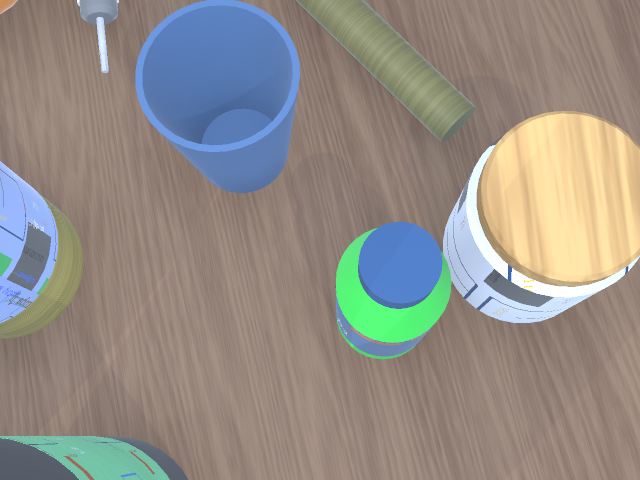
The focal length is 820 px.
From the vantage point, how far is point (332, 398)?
40.7cm

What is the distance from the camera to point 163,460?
38.0 cm

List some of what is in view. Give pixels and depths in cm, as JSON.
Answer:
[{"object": "bottle", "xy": [391, 289], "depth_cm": 29.2}]

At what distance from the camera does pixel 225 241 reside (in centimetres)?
42.6

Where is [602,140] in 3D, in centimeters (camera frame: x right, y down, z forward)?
(11.2, -4.0, 32.5)

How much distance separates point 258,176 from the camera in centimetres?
40.2

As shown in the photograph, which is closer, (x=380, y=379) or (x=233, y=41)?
(x=233, y=41)

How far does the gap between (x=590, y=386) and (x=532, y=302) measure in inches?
3.28

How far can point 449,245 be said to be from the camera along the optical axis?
39.4 cm

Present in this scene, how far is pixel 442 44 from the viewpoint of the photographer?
1.475 feet

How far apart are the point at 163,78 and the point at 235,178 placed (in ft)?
0.190

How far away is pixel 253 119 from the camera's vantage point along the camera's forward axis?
1.435 ft

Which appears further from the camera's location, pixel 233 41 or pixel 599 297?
pixel 599 297

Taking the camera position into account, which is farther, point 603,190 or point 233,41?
point 233,41

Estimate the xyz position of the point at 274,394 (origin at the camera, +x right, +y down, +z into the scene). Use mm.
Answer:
(-23, 77, 408)

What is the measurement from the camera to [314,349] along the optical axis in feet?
1.353

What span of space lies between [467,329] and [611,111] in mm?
142

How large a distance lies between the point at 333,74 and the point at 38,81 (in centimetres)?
16.2
